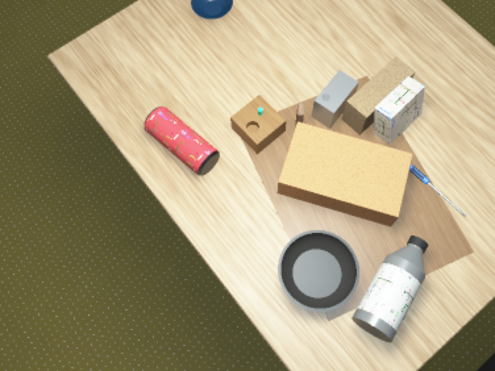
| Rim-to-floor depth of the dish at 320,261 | 0.027 meters |
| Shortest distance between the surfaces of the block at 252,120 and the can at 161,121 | 0.052 meters |
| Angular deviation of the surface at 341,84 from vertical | 90° |
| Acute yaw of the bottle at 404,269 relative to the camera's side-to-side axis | 57° |
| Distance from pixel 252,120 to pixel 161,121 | 0.152 meters |
